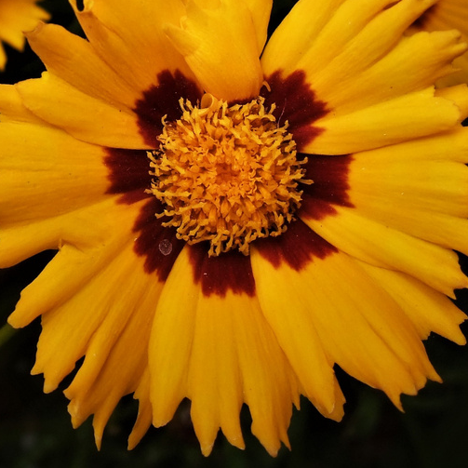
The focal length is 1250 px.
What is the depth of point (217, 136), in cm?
11.1
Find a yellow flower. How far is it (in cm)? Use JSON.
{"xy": [235, 188], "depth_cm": 10.9}
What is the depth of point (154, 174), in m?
0.113
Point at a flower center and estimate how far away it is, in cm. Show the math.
Position in the image: (226, 174)
Edges: (180, 101), (274, 235)
Size in pixels = √((274 − 180)² + (235 − 101)²) = 164 px
Real size ≈ 1.4 cm
Depth = focal length × real size ÷ size in pixels = 1250 × 1.4 ÷ 164 = 10.7 cm
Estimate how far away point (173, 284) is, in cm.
11.1
